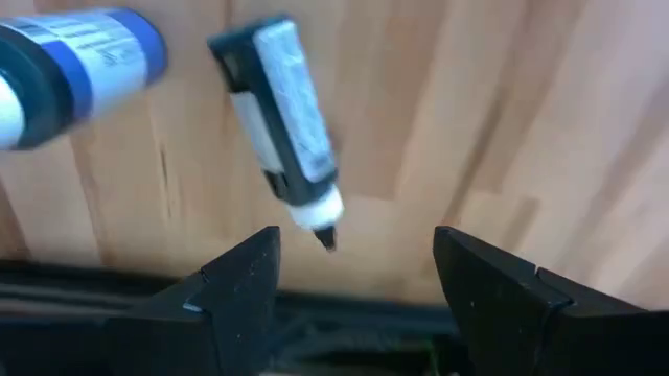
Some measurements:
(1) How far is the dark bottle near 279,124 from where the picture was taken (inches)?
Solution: Depth: 5.5 in.
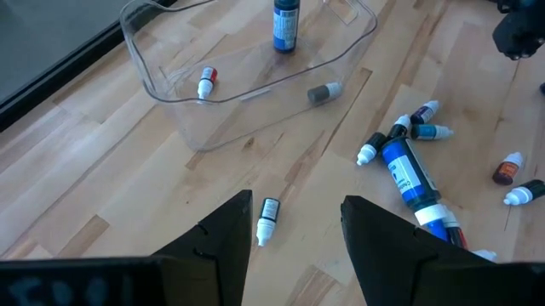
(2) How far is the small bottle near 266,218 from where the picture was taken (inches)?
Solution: Depth: 11.0 in.
